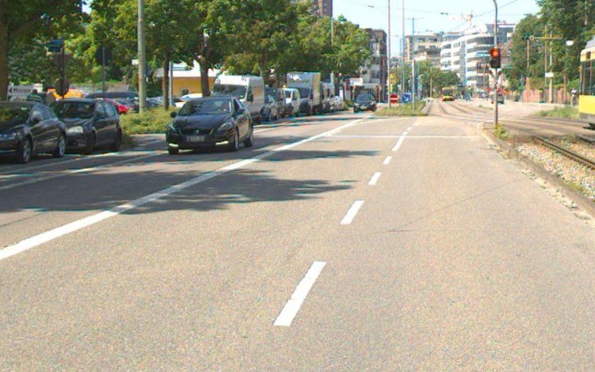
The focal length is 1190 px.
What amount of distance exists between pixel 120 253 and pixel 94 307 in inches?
112

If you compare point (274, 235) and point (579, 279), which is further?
point (274, 235)

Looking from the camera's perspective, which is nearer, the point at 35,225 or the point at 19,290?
the point at 19,290

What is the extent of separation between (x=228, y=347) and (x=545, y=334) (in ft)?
6.48

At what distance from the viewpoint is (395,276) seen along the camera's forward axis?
9942 millimetres

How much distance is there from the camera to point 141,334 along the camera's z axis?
7693 mm

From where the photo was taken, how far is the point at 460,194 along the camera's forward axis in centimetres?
1772

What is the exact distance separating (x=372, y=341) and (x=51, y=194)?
1241 centimetres

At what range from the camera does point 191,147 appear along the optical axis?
31788mm

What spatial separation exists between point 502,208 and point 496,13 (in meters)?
30.3

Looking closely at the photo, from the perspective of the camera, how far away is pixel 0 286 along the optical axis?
32.0 feet

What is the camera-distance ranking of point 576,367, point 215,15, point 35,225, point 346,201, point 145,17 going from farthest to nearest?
point 215,15
point 145,17
point 346,201
point 35,225
point 576,367

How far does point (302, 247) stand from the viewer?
1187 cm

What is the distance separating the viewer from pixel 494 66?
147 ft

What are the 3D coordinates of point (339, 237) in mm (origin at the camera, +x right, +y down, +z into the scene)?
(447, 515, 12600)

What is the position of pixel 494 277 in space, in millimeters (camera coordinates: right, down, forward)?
(1586, 714, 9645)

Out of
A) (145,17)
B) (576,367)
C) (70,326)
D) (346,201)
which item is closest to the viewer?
(576,367)

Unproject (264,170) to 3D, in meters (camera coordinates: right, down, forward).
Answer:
(-0.61, -0.30, 23.43)

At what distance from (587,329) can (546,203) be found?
8844mm

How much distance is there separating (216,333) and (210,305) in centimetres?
114

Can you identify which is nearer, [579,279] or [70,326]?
[70,326]

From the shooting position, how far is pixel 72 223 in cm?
1433

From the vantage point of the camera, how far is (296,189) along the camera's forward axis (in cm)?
1882
